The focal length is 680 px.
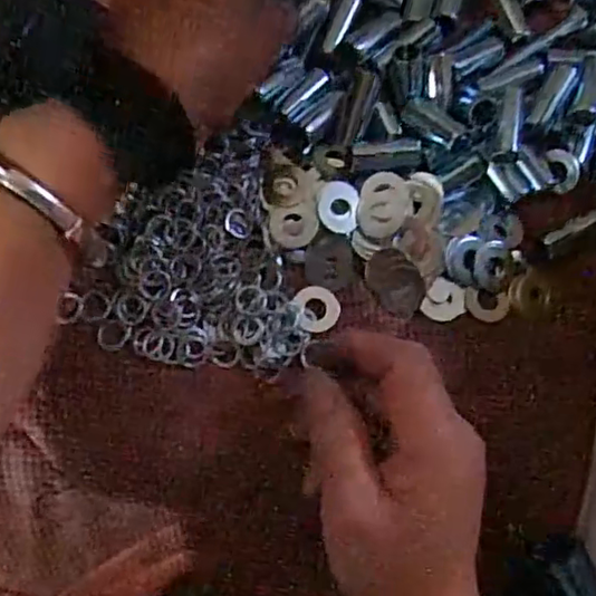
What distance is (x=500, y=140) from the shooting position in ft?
1.029

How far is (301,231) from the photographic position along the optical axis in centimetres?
31.0

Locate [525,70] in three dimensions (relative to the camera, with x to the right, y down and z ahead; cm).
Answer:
(10.8, -10.8, 33.2)

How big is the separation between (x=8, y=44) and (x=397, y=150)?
0.620 feet

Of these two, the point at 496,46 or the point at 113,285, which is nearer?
the point at 113,285

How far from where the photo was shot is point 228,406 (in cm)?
30.3

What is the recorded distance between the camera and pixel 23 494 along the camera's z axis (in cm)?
29.2

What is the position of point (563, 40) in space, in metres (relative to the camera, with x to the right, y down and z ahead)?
(0.128, -0.124, 0.337)

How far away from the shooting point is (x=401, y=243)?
314mm

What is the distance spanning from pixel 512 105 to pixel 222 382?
0.183 meters

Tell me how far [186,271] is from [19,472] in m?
0.114

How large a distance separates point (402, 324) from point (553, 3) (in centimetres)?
17.6

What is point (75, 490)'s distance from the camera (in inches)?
11.74

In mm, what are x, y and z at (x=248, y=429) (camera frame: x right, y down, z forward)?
(-23, 60, 305)

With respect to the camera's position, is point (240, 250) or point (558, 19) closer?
point (240, 250)

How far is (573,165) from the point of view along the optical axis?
0.325 metres

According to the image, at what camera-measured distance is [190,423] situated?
0.988 feet

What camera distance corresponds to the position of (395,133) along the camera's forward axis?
0.322m

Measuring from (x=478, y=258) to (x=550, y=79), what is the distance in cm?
9.0

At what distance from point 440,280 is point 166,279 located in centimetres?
12.4

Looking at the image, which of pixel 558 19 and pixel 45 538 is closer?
pixel 45 538
